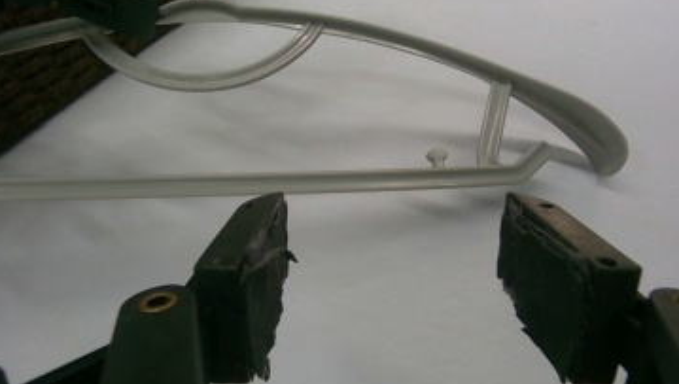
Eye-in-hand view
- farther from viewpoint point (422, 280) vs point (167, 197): point (167, 197)
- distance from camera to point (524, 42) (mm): 297
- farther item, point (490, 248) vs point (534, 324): point (490, 248)
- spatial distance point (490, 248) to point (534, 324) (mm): 126
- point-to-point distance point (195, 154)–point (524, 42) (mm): 250
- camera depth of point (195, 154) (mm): 290
